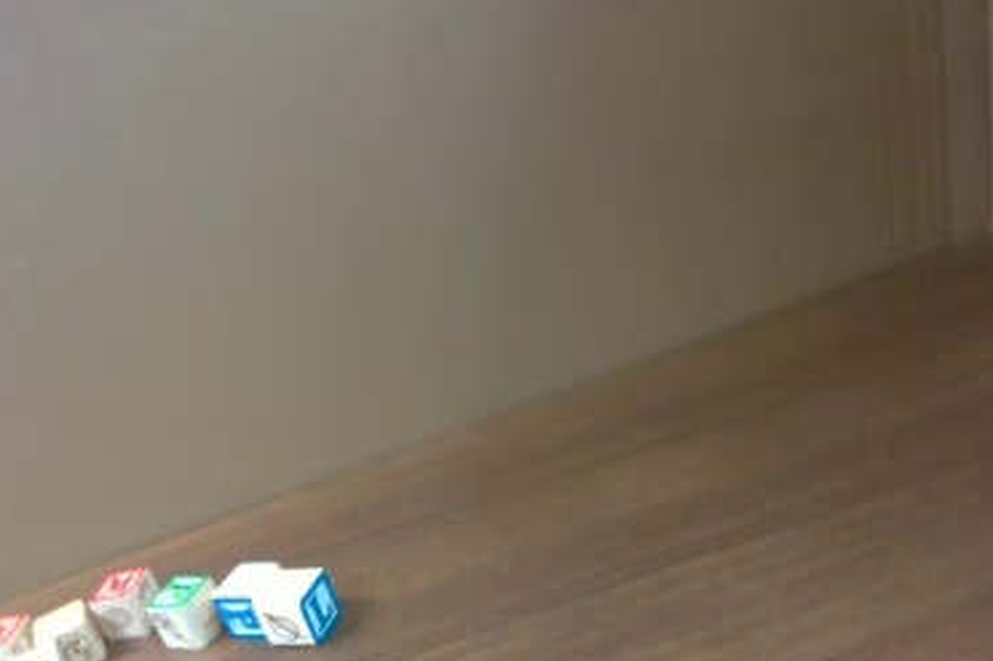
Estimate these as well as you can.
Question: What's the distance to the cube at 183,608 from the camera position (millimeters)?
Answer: Around 481 mm.

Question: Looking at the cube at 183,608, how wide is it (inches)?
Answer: 1.5 in, roughly.

